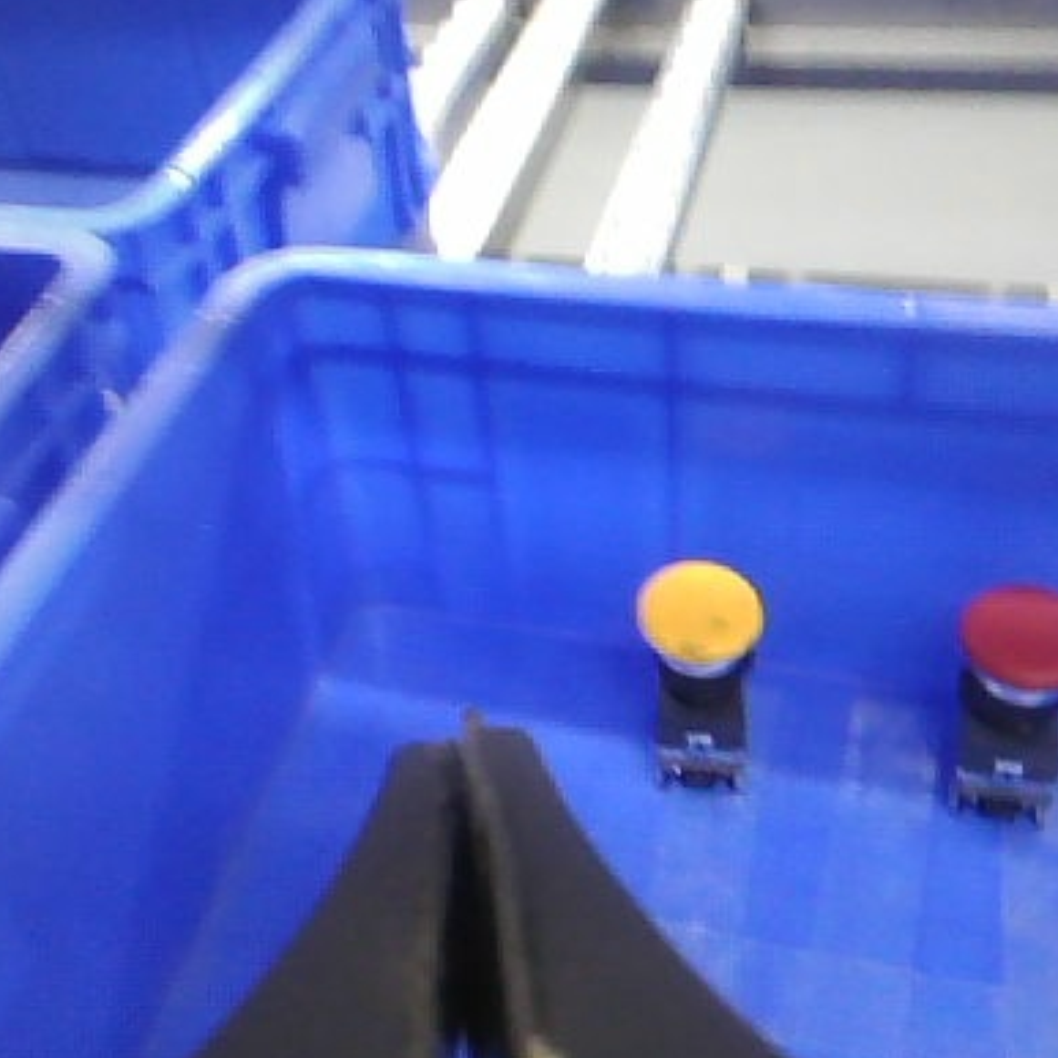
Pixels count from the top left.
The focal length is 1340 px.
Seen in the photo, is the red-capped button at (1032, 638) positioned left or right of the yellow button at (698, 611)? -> right
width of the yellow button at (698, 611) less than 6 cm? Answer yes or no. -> yes
